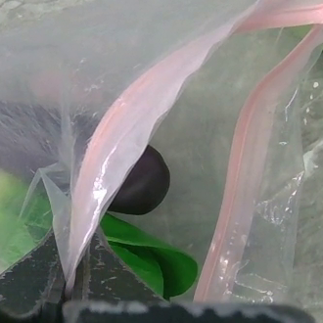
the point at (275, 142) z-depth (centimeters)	34
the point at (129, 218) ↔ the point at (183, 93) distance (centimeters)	11
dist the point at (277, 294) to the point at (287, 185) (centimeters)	8
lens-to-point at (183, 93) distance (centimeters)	35
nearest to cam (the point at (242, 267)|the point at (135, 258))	point at (135, 258)
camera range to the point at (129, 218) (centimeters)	33
